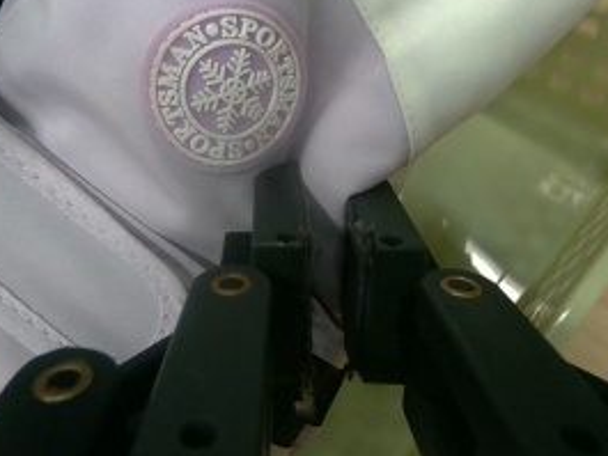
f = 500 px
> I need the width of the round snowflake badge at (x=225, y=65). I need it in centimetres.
Roughly 2.5cm.
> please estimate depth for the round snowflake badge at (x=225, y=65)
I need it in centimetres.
Roughly 8.0cm.
